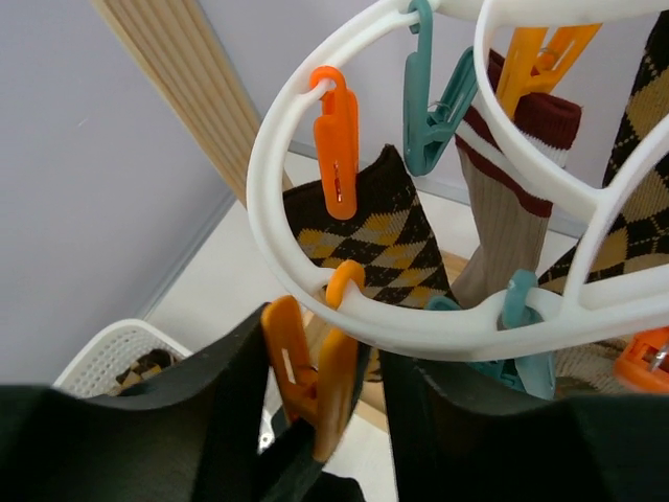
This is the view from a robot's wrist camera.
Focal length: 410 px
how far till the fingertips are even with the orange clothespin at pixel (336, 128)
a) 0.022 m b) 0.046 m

b) 0.046 m

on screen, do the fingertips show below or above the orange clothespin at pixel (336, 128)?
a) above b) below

b) below

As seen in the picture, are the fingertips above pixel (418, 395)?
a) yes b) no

a) yes

